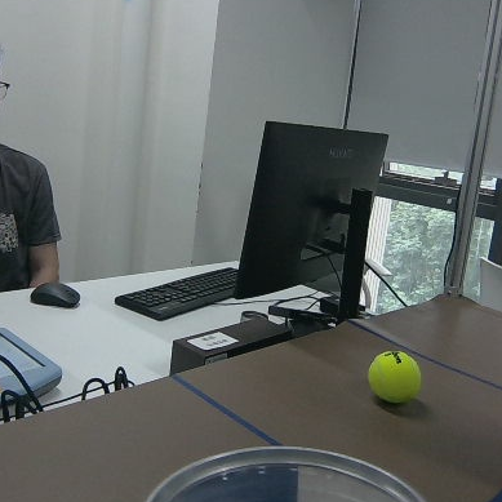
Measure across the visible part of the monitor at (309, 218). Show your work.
Real size ≈ 31.3 cm
Opposite edges: (298, 283), (326, 128)
Size in the image = √((326 − 298)² + (283 − 128)²) = 158 px
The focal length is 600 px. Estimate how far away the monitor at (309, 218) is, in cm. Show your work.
Depth = focal length × real size ÷ size in the image = 600 × 31.3 ÷ 158 = 118.9 cm
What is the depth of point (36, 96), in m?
2.557
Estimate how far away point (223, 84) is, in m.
2.430
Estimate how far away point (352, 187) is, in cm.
130.3
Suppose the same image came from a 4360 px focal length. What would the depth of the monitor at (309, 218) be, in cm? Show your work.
Depth = focal length × real size ÷ size in the image = 4360 × 31.3 ÷ 158 = 863.7 cm
